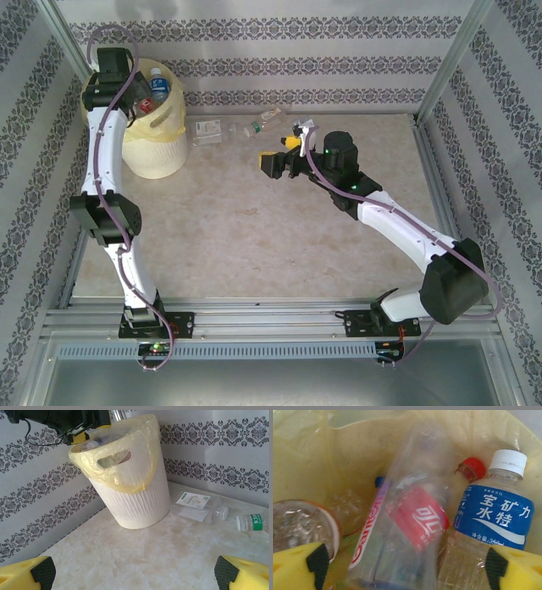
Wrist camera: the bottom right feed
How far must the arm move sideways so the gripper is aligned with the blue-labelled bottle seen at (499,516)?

right: 7.8 cm

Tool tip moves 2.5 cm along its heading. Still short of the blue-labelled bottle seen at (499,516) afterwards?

yes

